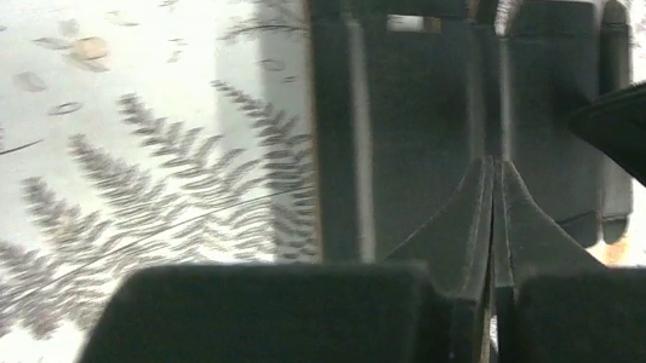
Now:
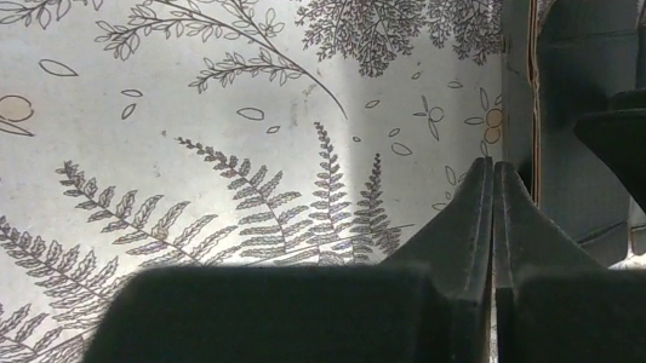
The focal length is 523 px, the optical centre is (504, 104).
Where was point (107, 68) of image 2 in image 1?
[159, 21]
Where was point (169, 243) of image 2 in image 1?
[205, 170]
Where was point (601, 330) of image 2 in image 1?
on the gripper
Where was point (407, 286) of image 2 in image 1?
on the gripper
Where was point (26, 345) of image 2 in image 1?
[94, 246]
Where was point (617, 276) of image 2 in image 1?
on the gripper
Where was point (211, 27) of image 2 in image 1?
out of view
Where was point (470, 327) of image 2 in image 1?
on the gripper
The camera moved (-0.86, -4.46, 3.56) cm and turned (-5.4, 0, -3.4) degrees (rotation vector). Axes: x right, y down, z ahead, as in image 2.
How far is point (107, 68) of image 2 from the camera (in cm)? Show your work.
In image 1: (159, 21)
Lens distortion: small
Corrected for the turn = (159, 21) rotated by (5.4, 0, 3.4) degrees = (159, -51)
Parallax in y = -51 − 68 = -119 px
Pixels from centre = -51 − 104 = -155 px
Depth = (focal length × move down − pixels from centre × move ahead) ÷ parallax = (523 × (-4.46) − (-155) × 3.56) ÷ (-119) = (-2332.58 − (-551.8)) ÷ (-119) = -1780.78 ÷ (-119) = 15.0 cm
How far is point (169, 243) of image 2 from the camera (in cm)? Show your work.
In image 1: (205, 170)
Lens distortion: small
Corrected for the turn = (205, 170) rotated by (5.4, 0, 3.4) degrees = (205, 103)
Parallax in y = 103 − 243 = -140 px
Pixels from centre = 103 − 104 = -1 px
Depth = (focal length × move down − pixels from centre × move ahead) ÷ parallax = (523 × (-4.46) − (-1) × 3.56) ÷ (-140) = (-2332.58 − (-3.56)) ÷ (-140) = -2329.02 ÷ (-140) = 16.6 cm
